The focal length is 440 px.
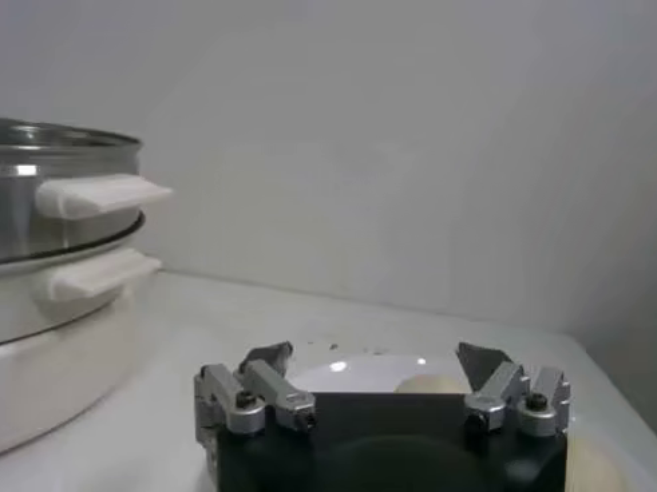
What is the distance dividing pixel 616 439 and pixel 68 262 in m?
0.499

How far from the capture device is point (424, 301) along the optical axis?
65.1 centimetres

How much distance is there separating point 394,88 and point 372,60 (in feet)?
0.152

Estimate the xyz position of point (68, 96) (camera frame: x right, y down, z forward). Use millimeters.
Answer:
(-392, -226, 686)

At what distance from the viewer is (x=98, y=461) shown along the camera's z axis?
31.6 cm

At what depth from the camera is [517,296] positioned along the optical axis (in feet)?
2.051

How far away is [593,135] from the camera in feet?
1.796

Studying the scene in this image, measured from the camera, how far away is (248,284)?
0.656m

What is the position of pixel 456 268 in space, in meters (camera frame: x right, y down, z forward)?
(0.189, 0.032, 0.630)

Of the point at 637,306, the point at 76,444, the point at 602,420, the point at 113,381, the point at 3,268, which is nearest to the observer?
the point at 3,268

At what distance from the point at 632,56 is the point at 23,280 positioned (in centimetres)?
66.3

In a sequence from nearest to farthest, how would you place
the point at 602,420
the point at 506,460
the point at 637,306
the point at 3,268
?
the point at 506,460 → the point at 3,268 → the point at 602,420 → the point at 637,306

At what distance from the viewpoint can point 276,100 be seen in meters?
0.624

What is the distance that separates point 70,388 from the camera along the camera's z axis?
343 millimetres

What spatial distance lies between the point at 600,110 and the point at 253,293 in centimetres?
52.0

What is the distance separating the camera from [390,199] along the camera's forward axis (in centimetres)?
62.4

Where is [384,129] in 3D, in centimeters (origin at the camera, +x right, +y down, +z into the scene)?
(7.8, -16.1, 60.0)

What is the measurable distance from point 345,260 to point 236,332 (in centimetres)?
21.3

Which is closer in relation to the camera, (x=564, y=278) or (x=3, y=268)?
(x=3, y=268)

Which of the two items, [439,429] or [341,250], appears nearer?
[439,429]

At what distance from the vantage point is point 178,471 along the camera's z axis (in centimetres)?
31.6

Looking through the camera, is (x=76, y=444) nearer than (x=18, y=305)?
No

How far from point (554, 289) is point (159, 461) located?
543mm
